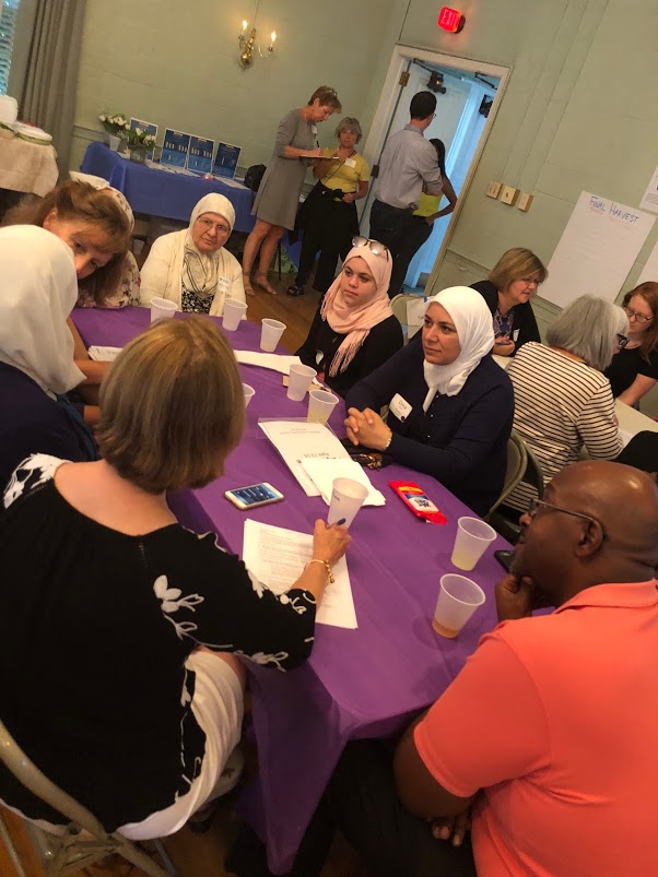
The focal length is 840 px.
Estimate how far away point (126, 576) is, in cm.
134.4
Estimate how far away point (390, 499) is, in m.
1.802
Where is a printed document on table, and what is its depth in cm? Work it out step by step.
Pixel: (290, 564)
Edge pixels: (245, 530), (356, 624)
Apparent size = sqrt((356 - 245)^2 + (624 - 530)^2) = 145 px
Real size ≈ 27.3 cm
Distance from the camera = focal length * real size / apparent size = 840 * 27.3 / 145 = 158.2 cm
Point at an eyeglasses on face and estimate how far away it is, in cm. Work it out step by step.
Pixel: (565, 511)
Edge pixels: (528, 504), (602, 524)
Apparent size = sqrt((602 - 528)^2 + (524 - 504)^2) = 77 px
Real size ≈ 13.7 cm
Distance from the camera = focal length * real size / apparent size = 840 * 13.7 / 77 = 149.5 cm
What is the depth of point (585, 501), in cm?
143.2
